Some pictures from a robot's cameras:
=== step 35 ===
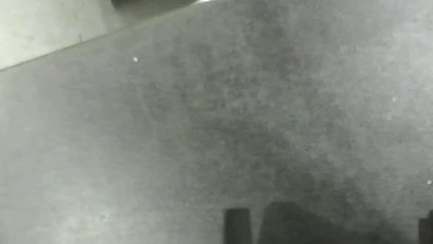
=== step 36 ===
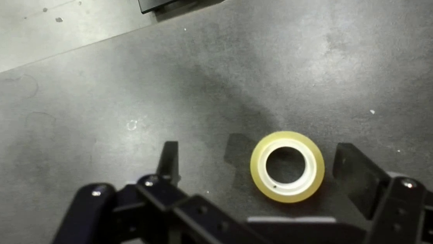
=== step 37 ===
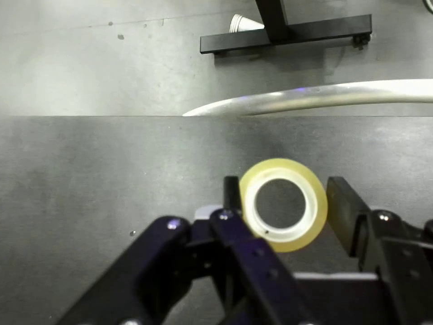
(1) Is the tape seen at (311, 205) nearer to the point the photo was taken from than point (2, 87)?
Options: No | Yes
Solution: Yes
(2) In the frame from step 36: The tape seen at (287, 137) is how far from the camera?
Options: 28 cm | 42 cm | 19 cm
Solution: 19 cm
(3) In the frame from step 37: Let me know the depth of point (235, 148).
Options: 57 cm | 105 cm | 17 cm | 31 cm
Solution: 31 cm
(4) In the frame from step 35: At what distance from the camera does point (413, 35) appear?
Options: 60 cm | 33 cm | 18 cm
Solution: 18 cm
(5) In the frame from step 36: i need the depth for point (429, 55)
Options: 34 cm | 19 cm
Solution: 19 cm
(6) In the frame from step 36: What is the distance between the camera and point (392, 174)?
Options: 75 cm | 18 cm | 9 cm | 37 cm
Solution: 18 cm
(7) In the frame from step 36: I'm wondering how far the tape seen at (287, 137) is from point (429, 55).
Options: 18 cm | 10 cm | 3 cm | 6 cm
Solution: 10 cm
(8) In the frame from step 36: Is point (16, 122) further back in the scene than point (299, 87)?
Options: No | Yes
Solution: Yes
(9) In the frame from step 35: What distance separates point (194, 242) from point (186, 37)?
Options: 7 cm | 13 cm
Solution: 7 cm
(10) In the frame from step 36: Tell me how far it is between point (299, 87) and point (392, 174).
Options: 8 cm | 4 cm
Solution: 8 cm
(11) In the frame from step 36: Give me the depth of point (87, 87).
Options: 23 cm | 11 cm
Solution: 23 cm
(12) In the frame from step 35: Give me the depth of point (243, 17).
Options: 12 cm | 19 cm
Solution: 19 cm
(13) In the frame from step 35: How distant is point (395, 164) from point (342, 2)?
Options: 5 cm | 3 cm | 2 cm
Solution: 5 cm
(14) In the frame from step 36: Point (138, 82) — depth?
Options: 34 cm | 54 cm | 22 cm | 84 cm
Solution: 22 cm
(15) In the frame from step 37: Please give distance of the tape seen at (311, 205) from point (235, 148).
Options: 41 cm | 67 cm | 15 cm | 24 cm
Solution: 15 cm
